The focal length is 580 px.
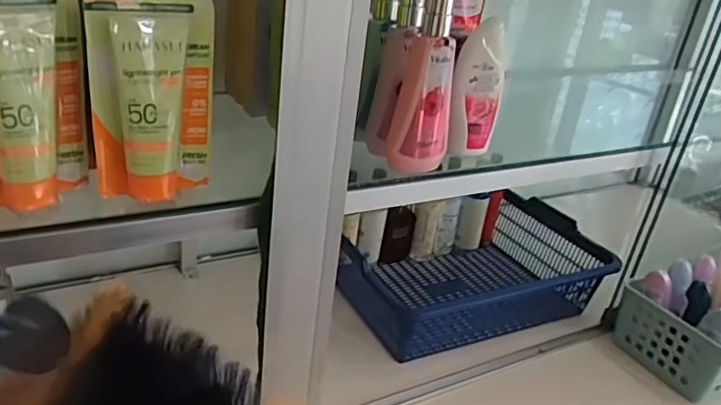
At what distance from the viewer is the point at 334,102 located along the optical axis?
39.6 centimetres

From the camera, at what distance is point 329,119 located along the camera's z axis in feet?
1.313

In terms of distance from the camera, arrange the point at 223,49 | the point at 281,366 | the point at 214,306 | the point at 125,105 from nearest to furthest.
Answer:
the point at 125,105 → the point at 281,366 → the point at 223,49 → the point at 214,306

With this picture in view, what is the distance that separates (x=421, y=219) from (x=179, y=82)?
507 millimetres

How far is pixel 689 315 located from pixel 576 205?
747 millimetres

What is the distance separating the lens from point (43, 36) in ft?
1.087

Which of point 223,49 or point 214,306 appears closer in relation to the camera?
point 223,49

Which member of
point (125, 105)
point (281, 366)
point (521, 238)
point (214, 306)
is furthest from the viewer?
point (521, 238)

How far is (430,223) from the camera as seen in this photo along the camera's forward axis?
2.731 ft

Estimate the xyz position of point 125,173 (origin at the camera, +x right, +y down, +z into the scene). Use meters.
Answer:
(-0.162, -0.020, 0.390)

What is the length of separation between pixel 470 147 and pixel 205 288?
40.4 centimetres

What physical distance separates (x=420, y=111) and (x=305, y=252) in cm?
15.6

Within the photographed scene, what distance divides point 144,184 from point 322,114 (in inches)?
5.24

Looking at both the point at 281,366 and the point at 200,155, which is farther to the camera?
the point at 281,366

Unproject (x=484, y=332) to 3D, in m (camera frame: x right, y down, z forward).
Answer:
(0.152, 0.160, 0.726)

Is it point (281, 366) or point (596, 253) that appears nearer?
point (281, 366)

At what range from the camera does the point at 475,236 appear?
883mm

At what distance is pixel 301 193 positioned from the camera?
1.364 ft

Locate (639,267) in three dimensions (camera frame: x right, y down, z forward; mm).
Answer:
(329, 78, 708)

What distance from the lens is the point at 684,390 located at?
26.82 inches

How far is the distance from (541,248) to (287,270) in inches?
20.56

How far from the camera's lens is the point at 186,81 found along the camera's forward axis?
1.281 ft

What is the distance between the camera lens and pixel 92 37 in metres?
0.344
